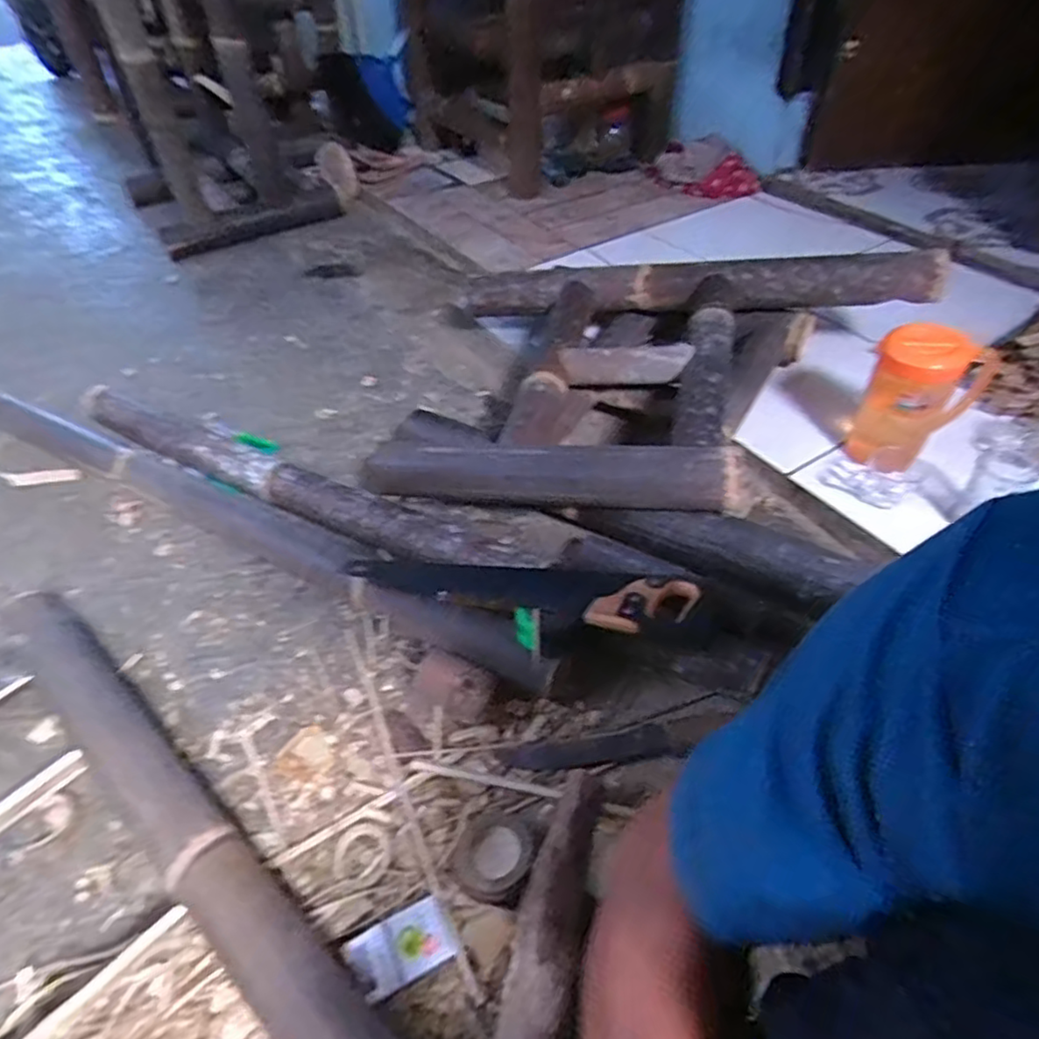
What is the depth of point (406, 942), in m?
0.597
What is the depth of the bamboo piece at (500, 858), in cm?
65.0
